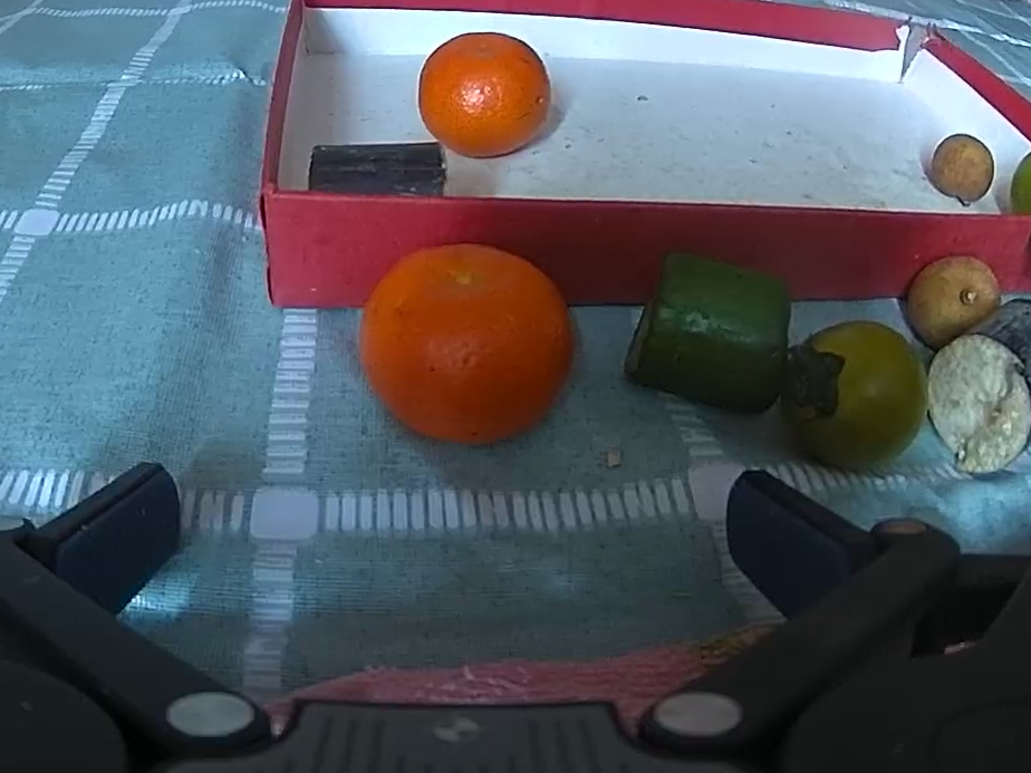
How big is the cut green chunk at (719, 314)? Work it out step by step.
True size ≈ 3.2 cm
Endpoints: (696, 404), (733, 266)
Size in pixels = sqrt((733 - 696)^2 + (404 - 266)^2) = 143 px
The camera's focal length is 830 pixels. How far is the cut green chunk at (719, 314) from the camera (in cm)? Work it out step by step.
Distance from the camera = focal length * true size / size in pixels = 830 * 3.2 / 143 = 18.6 cm
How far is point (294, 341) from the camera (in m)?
0.196
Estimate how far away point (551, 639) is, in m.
0.135
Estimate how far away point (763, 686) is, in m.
0.064
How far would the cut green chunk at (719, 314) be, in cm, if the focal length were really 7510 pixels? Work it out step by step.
Distance from the camera = focal length * true size / size in pixels = 7510 * 3.2 / 143 = 168.1 cm
